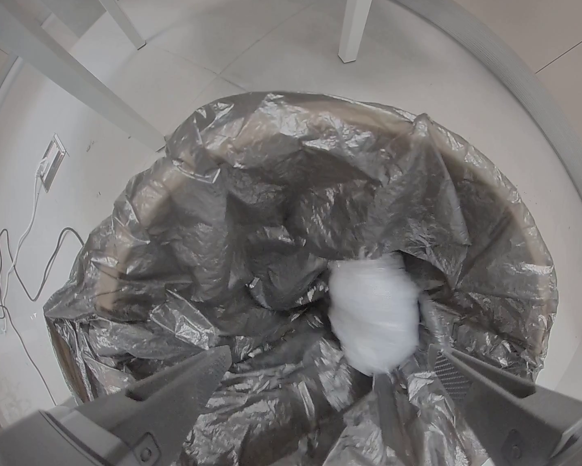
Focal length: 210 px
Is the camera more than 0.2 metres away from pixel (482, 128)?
yes
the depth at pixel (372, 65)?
0.317 metres
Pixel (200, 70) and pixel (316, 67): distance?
0.219 metres
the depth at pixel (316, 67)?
0.323 metres
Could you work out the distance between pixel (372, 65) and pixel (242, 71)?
0.240 metres
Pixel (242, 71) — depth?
0.332 metres
